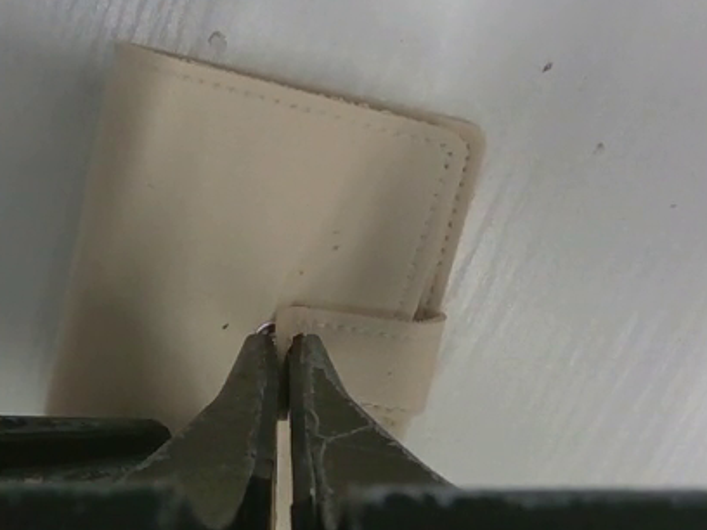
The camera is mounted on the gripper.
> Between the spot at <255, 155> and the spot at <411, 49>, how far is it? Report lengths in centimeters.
4.2cm
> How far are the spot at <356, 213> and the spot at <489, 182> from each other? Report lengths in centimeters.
3.4cm
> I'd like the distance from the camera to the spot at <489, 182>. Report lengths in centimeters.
16.6cm
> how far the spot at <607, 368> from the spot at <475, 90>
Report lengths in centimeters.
7.0cm
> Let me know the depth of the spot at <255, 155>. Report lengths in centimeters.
14.5cm
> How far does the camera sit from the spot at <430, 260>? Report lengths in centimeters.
15.7cm
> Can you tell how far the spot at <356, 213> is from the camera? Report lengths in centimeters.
15.1cm
